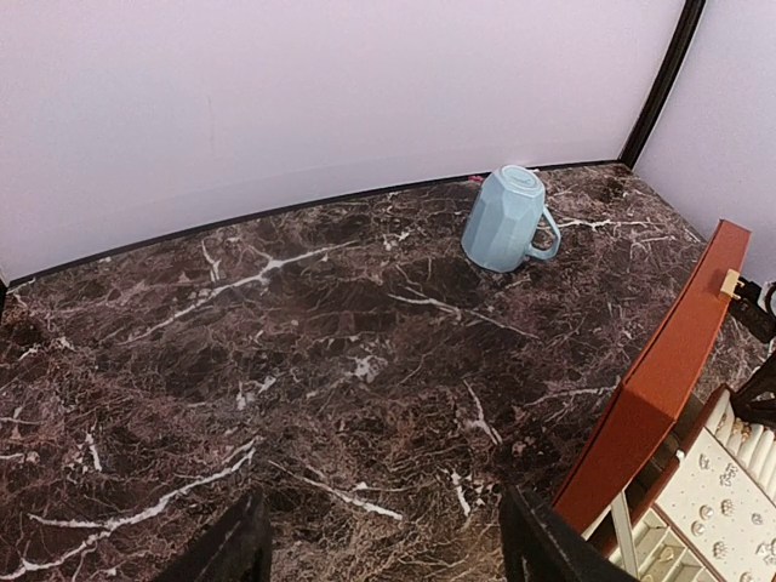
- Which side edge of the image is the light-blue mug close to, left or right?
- Right.
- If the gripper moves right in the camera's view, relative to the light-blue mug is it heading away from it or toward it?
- Toward it.
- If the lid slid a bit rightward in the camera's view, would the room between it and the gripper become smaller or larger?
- Larger.
